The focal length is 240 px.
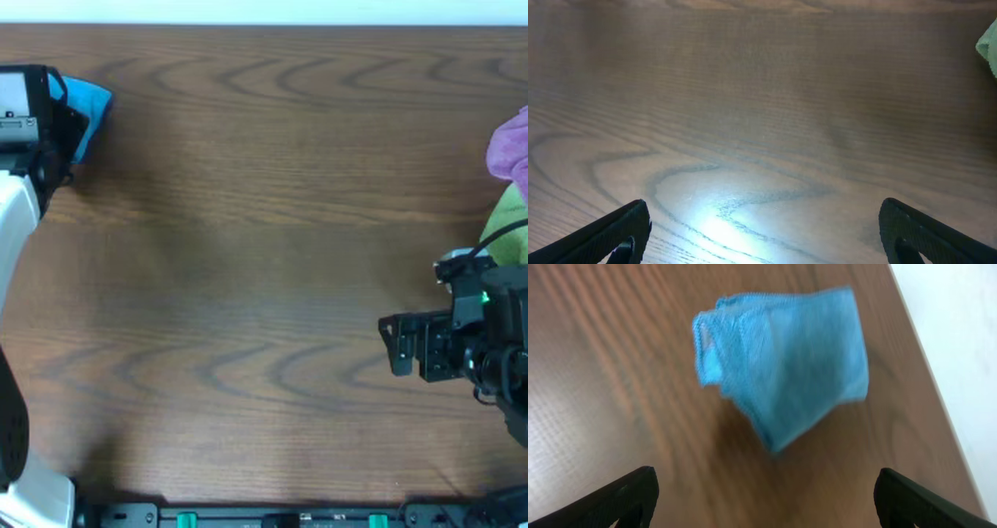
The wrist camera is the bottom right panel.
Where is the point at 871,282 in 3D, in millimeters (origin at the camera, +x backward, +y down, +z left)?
(-298, -144, -135)

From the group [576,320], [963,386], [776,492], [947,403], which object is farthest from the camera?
[947,403]

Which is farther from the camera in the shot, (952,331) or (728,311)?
(952,331)

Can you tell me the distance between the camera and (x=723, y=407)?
21.8 centimetres

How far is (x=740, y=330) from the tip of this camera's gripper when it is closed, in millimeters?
114

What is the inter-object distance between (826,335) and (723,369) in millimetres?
101

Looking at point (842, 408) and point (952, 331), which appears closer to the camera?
point (842, 408)

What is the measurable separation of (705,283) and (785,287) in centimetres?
8.3

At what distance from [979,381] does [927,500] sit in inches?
13.72

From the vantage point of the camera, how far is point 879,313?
0.302 m

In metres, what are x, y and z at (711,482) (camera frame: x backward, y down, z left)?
(-0.212, 0.077, 0.047)

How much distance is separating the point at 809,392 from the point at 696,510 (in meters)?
0.142

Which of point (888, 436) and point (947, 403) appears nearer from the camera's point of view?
point (888, 436)

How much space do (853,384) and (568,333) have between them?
24.3cm

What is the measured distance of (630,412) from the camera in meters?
0.188

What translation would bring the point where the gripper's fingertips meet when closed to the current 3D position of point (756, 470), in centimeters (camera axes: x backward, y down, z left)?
(-13.4, 3.8, 0.7)

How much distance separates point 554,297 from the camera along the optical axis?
17.0cm

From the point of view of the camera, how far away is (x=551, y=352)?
0.169 m

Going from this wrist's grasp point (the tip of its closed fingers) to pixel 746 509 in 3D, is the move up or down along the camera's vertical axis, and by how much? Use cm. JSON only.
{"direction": "down", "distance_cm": 7.3}

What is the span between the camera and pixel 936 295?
299 millimetres

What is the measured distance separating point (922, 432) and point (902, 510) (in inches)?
12.09

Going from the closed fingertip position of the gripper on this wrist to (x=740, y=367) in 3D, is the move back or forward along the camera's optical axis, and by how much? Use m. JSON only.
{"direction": "forward", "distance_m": 0.081}

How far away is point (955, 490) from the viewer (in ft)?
1.177

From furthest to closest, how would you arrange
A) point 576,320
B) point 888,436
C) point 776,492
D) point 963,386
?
1. point 963,386
2. point 888,436
3. point 776,492
4. point 576,320

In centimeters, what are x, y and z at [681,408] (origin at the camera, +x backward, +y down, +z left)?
(-20.3, 1.1, 7.1)

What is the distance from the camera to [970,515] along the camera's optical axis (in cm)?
6.0

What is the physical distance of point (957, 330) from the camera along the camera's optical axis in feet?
0.991
